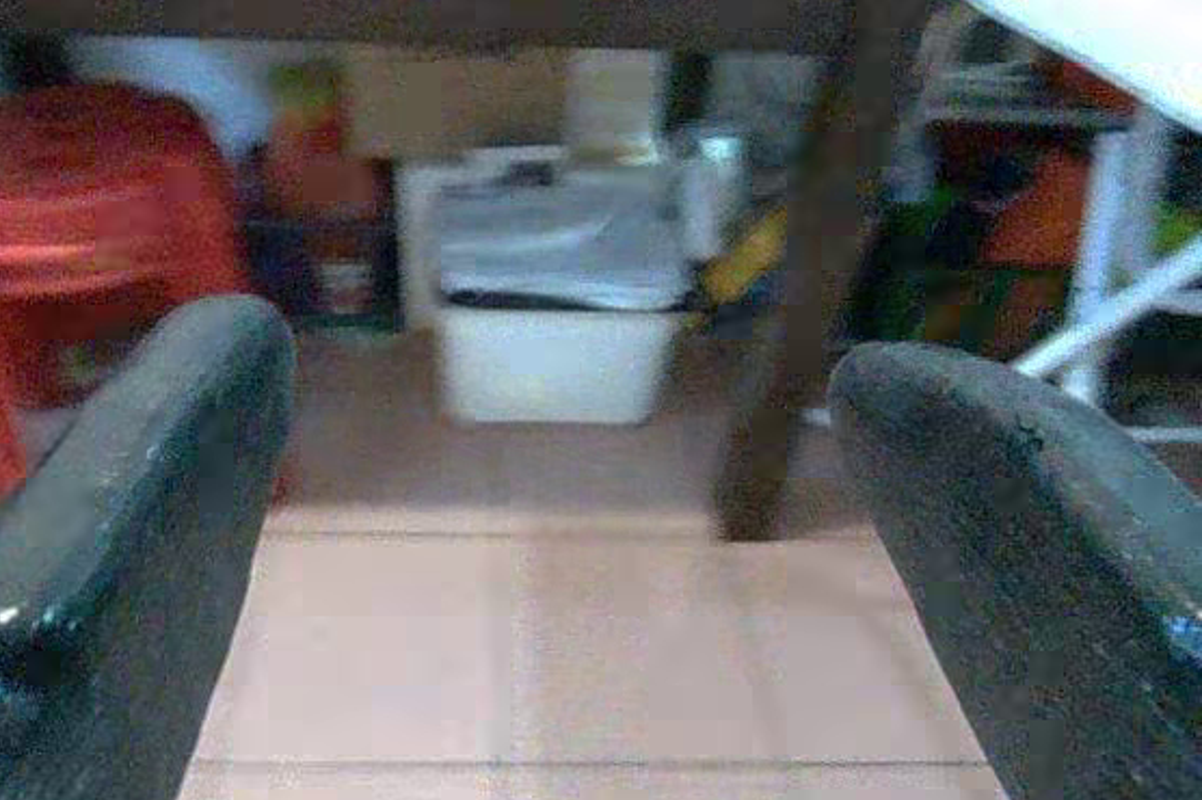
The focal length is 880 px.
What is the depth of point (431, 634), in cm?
91.1
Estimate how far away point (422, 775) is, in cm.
80.5
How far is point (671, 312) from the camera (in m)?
1.035
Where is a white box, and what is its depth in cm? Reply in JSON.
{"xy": [502, 360], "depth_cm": 108.5}
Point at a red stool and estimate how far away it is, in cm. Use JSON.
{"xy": [74, 206], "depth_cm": 80.6}
